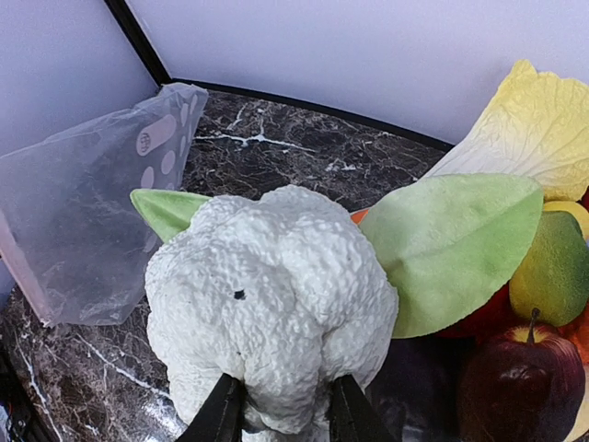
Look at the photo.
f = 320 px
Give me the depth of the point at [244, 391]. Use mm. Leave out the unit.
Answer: 82
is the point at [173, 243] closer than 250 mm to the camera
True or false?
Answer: True
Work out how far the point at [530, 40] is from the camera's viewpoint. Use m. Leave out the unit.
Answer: 0.231
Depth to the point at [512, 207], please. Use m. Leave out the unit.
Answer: 0.088
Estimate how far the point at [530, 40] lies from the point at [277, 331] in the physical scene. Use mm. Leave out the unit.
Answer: 384
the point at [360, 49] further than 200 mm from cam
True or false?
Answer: True
